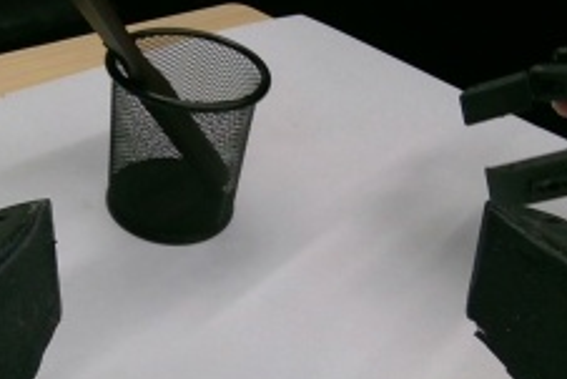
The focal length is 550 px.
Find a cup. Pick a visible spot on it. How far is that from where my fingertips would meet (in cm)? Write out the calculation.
Where the fingertips would meet: at (278, 240), depth ≈ 11.2 cm
Cup: at (181, 126), depth ≈ 27.6 cm
Forward = object depth − fingertip depth = 27.6 − 11.2 = 16.4 cm
Right of the fingertips ≈ -3.4 cm
Down from the fingertips ≈ -5.5 cm
Distance = √(forward² + right² + down²) = √(16.4² + (-3.4)² + (-5.5)²) = 17.6 cm
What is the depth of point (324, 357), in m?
0.289
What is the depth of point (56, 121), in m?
0.407
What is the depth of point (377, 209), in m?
0.395
